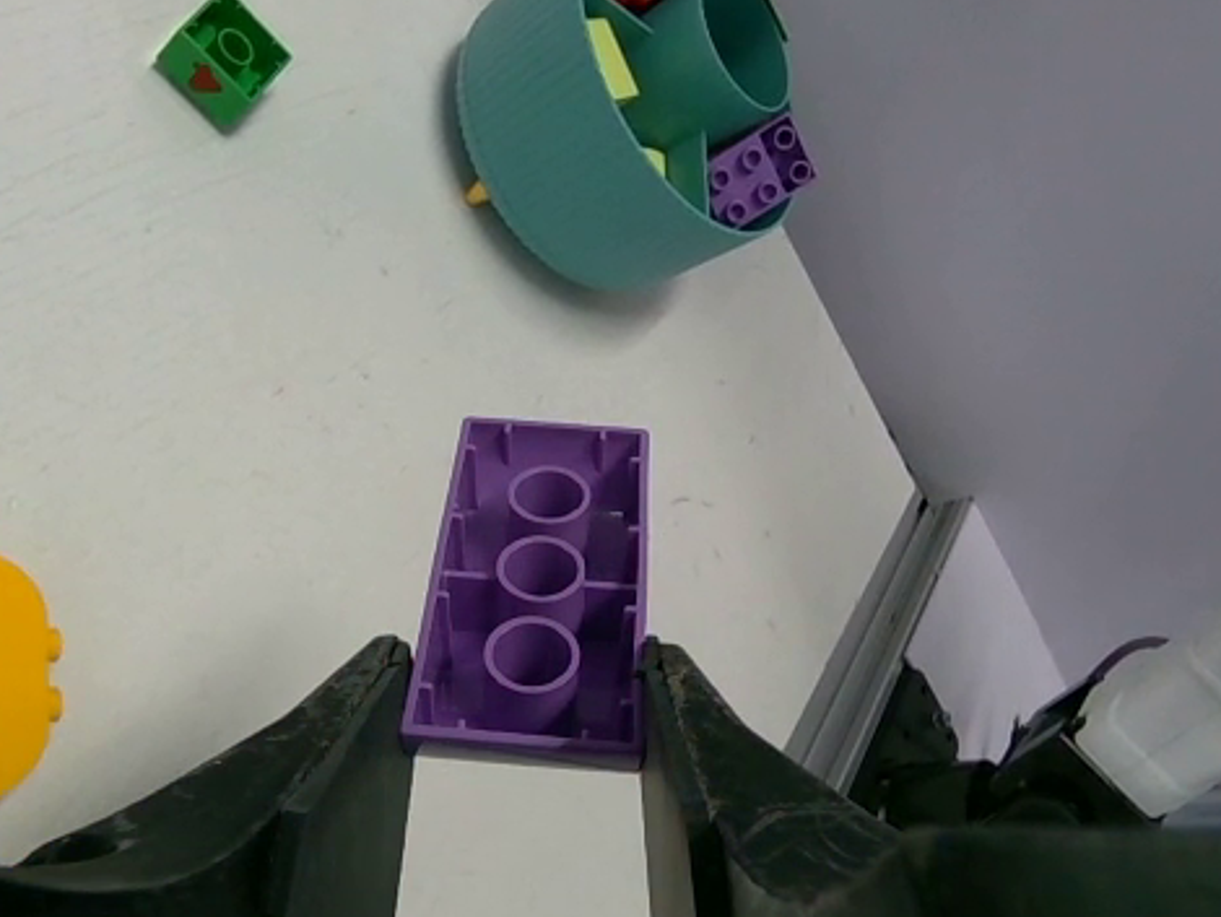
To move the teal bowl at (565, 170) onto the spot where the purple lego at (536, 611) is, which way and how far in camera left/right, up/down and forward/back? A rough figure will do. 0 centimetres to the left, 16 centimetres down, 26 centimetres back
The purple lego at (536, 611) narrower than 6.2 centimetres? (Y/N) Y
